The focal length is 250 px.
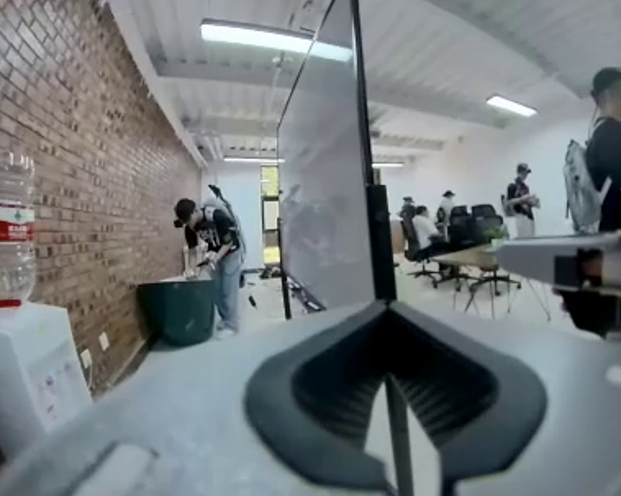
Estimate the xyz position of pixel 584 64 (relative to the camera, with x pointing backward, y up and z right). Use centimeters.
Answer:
(-114.1, 187.2, 298.1)

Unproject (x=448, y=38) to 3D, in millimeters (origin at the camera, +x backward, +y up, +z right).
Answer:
(-1394, 1783, 1127)

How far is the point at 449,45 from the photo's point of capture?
1.475m

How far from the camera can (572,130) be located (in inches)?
75.22

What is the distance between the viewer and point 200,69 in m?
1.972

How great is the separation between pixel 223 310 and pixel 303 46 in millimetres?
2218

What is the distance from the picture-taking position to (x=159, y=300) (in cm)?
185.2

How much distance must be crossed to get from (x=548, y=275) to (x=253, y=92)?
3150 millimetres

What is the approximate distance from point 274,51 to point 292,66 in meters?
0.273

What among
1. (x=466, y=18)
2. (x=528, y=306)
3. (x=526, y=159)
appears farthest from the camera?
(x=526, y=159)

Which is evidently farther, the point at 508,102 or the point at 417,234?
the point at 417,234

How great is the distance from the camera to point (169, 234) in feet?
8.734

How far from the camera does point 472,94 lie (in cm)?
232.4

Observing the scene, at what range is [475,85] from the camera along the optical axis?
6.879 feet

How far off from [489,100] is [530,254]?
2.932 m

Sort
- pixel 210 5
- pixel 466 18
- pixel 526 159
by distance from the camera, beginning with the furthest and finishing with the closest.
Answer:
1. pixel 526 159
2. pixel 210 5
3. pixel 466 18

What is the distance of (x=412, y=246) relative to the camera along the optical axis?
309.9 centimetres

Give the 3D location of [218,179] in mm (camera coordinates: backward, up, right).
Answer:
(-3968, 1059, -1529)

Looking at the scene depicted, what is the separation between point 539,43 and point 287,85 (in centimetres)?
262.1

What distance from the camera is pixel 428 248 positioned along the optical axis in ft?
9.458

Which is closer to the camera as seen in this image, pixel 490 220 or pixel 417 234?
pixel 490 220

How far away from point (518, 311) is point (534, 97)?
302.2 cm

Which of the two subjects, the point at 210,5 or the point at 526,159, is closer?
the point at 210,5
